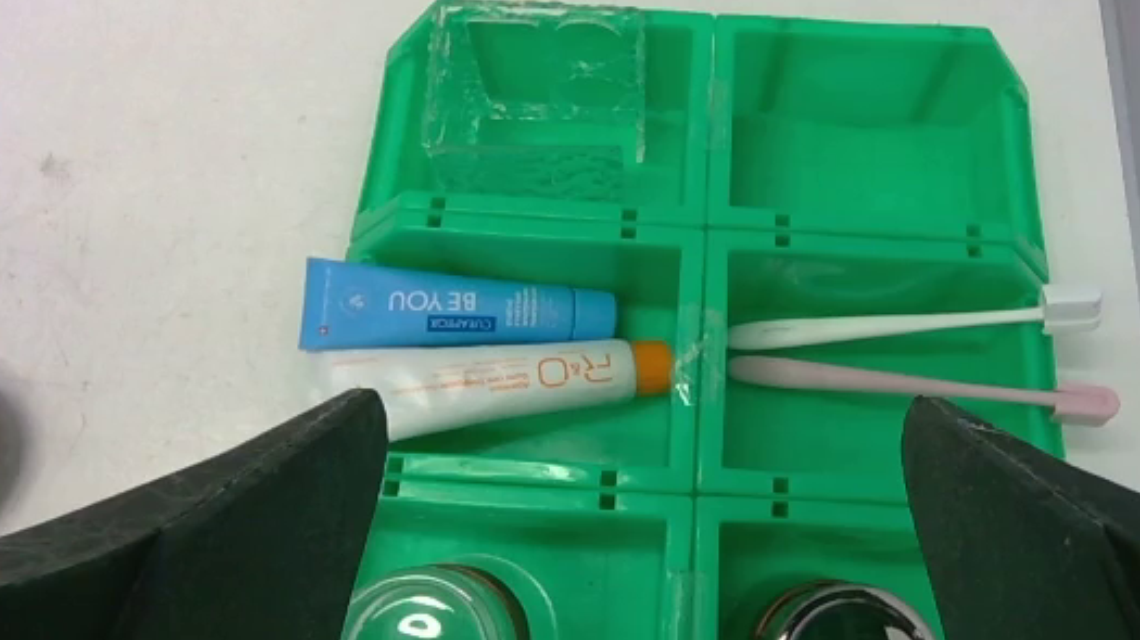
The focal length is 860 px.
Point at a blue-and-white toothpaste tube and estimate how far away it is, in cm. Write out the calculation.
Location: (361, 304)
Opposite edges: (305, 303), (615, 303)
Size in pixels = 615 - 305 = 310 px
Actual size ≈ 14.7 cm
Distance = focal length * actual size / size in pixels = 860 * 14.7 / 310 = 40.8 cm
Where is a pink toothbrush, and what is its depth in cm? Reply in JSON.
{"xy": [1084, 406], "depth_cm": 38.7}
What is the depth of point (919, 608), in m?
0.395
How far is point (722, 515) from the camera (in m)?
0.348
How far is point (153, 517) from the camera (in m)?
0.088
